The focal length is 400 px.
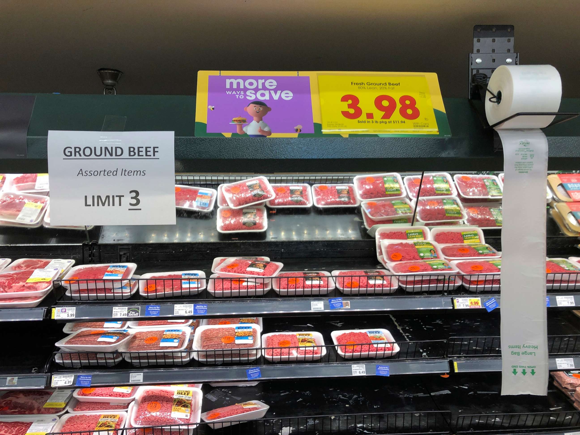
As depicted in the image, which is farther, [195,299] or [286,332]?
[286,332]

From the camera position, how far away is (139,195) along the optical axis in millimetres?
1188

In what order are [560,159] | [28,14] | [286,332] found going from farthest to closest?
[286,332] → [560,159] → [28,14]

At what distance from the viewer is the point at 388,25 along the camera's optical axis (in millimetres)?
1235

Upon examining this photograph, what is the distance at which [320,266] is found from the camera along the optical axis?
219 cm

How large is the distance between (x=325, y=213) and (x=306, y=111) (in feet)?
3.93

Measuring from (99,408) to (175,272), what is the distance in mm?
906

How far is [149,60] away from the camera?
1457mm

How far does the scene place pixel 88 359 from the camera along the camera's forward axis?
188 centimetres

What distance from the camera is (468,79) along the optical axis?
1308 mm

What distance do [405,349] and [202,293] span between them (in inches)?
42.5

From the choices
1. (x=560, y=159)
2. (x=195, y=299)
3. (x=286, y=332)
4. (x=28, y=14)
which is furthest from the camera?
(x=286, y=332)

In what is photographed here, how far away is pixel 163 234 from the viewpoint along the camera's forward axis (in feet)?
7.25

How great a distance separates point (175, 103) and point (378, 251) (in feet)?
4.62

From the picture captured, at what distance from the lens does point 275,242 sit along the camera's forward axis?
2.21 meters

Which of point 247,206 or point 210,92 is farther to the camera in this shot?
point 247,206

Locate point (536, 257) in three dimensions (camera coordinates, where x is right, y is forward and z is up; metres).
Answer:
(0.70, 1.12, -0.11)

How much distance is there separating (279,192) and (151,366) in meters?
1.19

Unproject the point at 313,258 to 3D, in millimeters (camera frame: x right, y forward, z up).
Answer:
(136, 2275, -233)

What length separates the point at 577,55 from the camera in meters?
1.45

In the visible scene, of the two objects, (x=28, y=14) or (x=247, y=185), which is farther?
(x=247, y=185)

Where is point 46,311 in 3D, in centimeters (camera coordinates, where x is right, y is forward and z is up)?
(-108, 176, -42)

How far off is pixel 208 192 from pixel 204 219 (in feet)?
0.63
